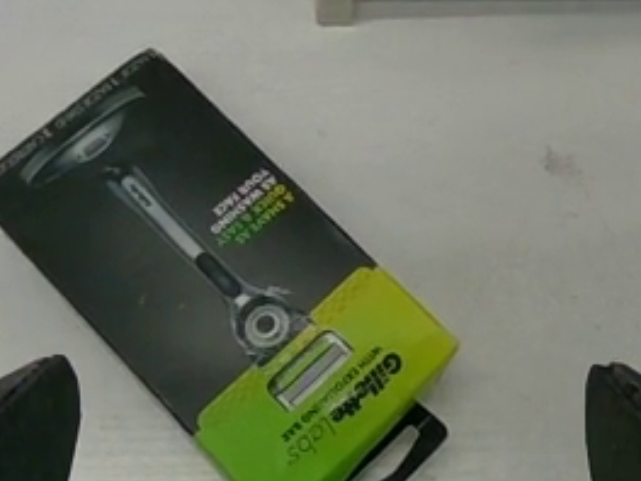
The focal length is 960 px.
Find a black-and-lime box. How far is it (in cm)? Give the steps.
Pixel: (261, 324)
Edge pixels: (52, 119), (410, 477)
Span in pixels = sqrt((410 - 52)^2 + (477 - 119)^2) = 506 px
Actual span: about 20.2 cm
Distance = focal length * actual span / span in pixels = 960 * 20.2 / 506 = 38.3 cm
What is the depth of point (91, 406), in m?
0.403
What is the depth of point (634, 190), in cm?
44.9
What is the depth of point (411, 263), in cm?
43.1
